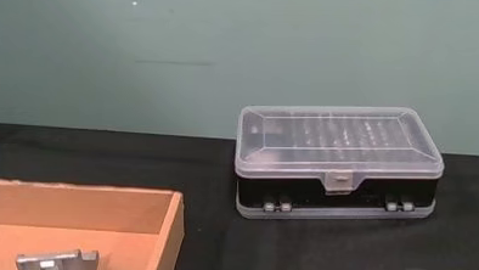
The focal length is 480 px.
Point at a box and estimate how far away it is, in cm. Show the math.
Location: (310, 162)
Endpoints: (235, 162), (443, 162)
Size in pixels = 443 - 235 = 208 px
Physical size: about 15.5 cm
Distance = focal length * physical size / size in pixels = 480 * 15.5 / 208 = 35.8 cm
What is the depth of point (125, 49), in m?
0.722
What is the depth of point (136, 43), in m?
0.715
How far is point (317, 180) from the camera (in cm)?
35.4
